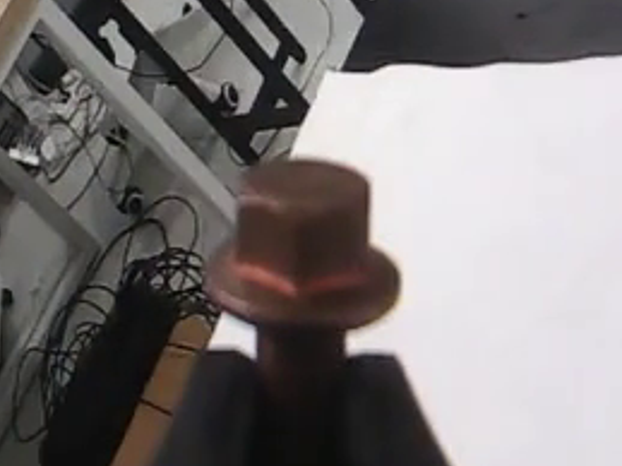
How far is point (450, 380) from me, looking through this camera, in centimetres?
52.2 centimetres
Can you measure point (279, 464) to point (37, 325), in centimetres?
151.3 centimetres
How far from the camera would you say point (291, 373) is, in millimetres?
103 millimetres
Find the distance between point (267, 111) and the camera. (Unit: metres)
1.647 metres
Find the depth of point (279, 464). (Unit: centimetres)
10.6 centimetres
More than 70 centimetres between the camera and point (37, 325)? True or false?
true
